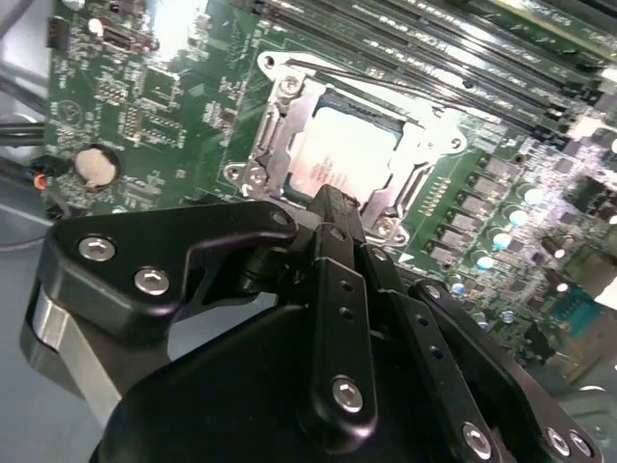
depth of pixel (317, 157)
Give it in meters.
about 0.183 m
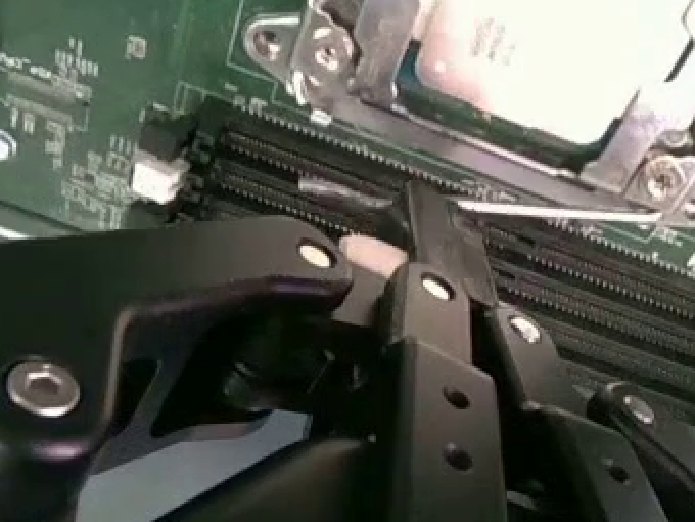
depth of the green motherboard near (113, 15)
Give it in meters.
about 0.166 m
